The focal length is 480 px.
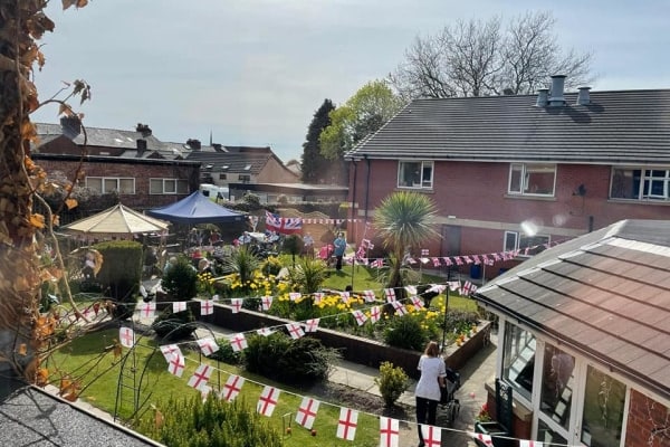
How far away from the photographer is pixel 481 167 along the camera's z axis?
21219 millimetres

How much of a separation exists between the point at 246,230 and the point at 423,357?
22.9 m

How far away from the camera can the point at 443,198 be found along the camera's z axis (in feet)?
72.9

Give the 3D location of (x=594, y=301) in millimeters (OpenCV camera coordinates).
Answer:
(3106, 928, 5793)

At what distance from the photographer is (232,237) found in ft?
95.2

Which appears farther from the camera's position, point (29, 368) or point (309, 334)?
point (309, 334)

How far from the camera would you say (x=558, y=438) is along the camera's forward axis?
6.07 metres

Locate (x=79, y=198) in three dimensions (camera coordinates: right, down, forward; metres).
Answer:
(-12.53, -1.23, 23.78)

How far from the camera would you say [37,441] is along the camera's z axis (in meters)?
2.24

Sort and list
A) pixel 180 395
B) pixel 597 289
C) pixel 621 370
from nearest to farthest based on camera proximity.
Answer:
pixel 621 370, pixel 597 289, pixel 180 395

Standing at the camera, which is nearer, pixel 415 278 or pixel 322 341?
pixel 322 341

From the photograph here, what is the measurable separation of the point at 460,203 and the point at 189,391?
52.1 feet

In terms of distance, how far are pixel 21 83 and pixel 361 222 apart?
22615 millimetres

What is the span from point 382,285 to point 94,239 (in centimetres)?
1201

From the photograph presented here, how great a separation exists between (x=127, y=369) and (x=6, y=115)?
27.0 feet

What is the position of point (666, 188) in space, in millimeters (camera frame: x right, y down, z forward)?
(11932, -1268, 17453)

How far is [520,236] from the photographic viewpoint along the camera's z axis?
797 inches

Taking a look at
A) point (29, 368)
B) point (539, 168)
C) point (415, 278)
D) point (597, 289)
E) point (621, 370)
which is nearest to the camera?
point (29, 368)

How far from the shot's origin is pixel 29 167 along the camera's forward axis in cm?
274

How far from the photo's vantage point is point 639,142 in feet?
61.3

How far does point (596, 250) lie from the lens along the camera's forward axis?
7188mm

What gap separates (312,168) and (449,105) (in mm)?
46334
